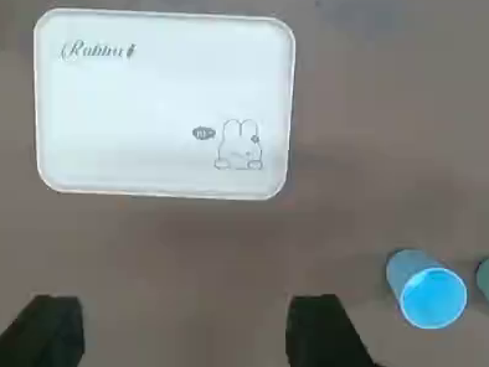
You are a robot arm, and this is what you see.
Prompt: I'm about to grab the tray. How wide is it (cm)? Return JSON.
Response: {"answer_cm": 31.3}

